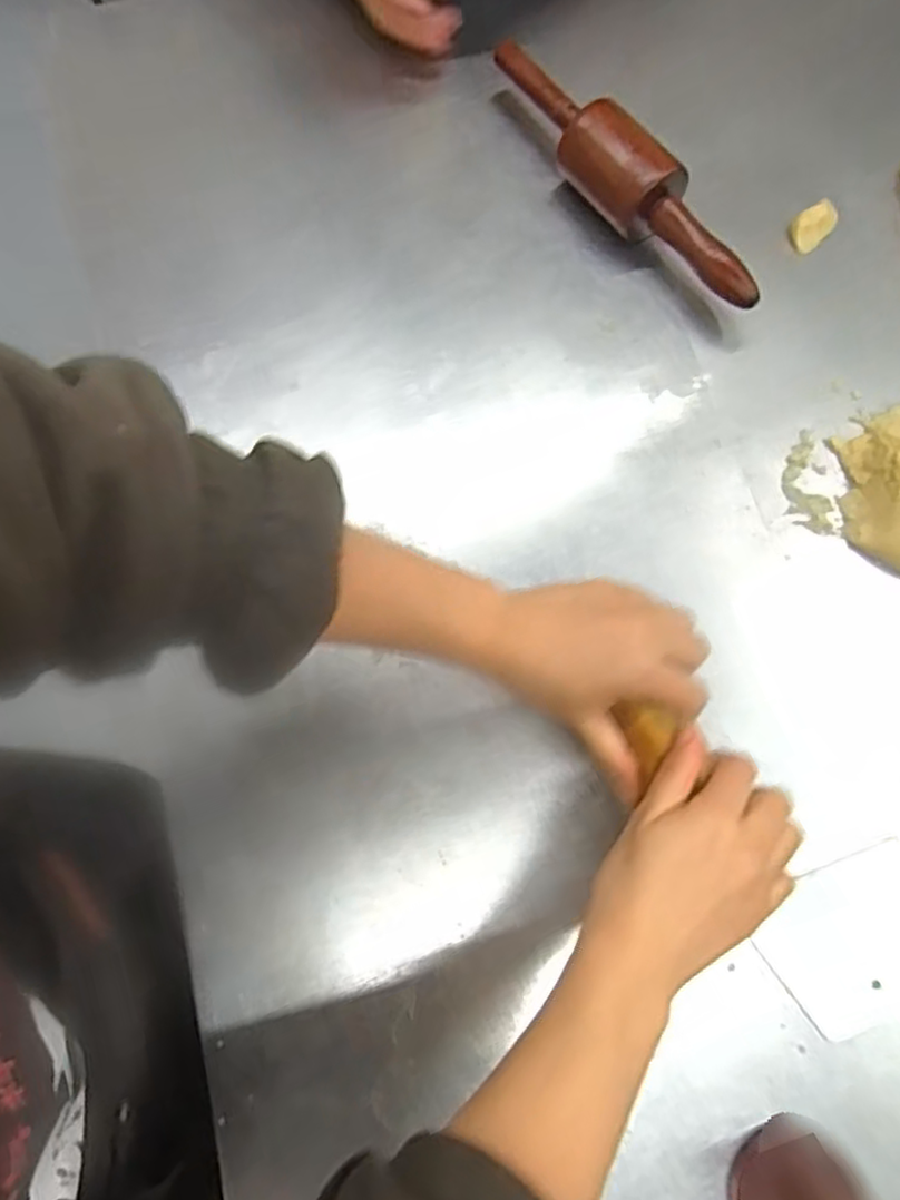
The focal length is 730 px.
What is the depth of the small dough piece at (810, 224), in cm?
58.6
